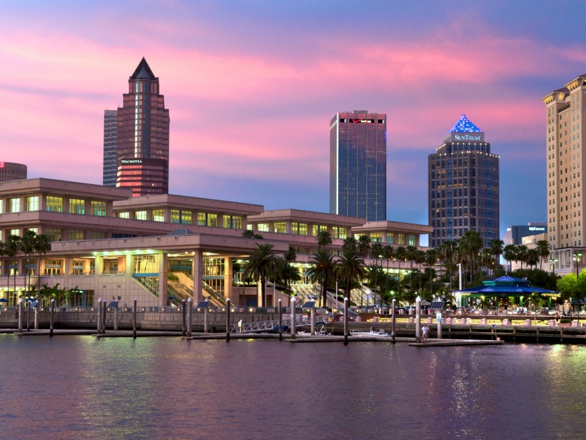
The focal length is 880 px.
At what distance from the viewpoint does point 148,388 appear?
188ft

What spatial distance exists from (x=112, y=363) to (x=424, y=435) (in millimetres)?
38689

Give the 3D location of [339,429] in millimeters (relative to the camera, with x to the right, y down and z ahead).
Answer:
(2245, 10112, 42317)

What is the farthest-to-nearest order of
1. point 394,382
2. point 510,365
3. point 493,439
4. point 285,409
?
point 510,365
point 394,382
point 285,409
point 493,439

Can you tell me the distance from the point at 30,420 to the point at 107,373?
833 inches

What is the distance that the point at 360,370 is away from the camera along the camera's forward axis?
68.2 meters

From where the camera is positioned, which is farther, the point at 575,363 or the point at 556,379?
the point at 575,363

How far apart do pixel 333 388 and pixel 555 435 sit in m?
19.2

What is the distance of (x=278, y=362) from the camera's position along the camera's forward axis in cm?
7455

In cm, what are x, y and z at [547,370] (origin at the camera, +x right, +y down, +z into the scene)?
(1970, 1169, 6823)

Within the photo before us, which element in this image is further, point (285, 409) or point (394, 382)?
point (394, 382)

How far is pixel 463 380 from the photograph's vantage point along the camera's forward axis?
202 feet

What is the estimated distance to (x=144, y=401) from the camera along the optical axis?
5119cm

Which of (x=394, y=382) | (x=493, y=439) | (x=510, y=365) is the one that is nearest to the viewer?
(x=493, y=439)

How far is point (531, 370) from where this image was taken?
68649 millimetres

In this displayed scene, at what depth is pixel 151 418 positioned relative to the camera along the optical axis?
4527 cm

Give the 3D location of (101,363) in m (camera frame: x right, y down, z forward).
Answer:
(-15.97, 11.98, 72.90)

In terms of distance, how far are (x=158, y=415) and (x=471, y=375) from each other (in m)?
27.8

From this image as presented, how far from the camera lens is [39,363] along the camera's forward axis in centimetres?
7320

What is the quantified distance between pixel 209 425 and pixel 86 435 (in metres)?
6.22

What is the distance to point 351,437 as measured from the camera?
133 ft

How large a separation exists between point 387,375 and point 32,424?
2948 cm
